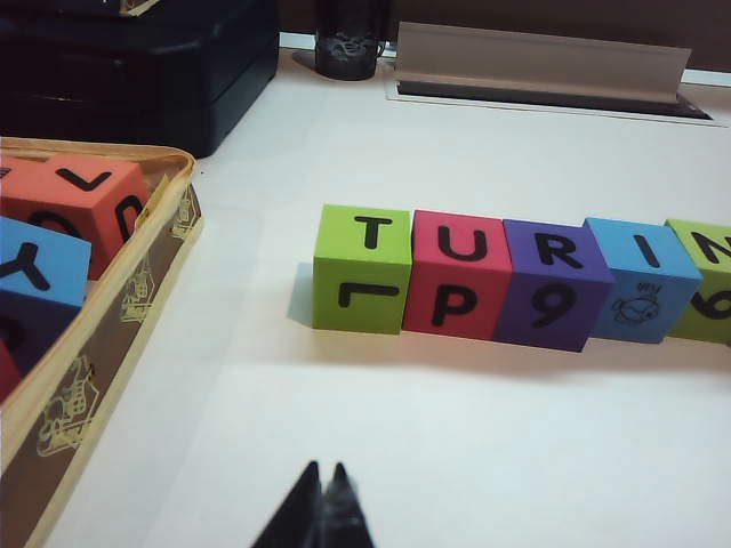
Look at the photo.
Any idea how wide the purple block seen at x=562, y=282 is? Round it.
About 5 cm
